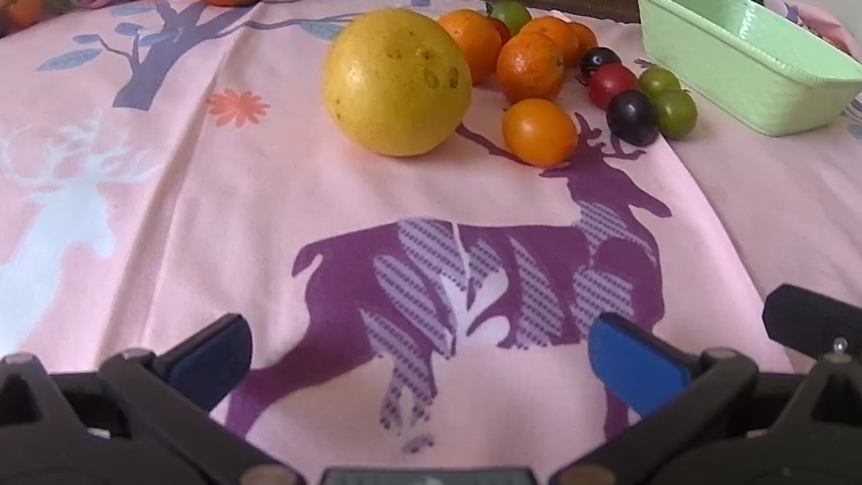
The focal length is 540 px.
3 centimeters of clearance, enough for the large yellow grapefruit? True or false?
False
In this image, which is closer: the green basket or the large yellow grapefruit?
The large yellow grapefruit
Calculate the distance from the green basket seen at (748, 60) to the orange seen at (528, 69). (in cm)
14.8 centimeters
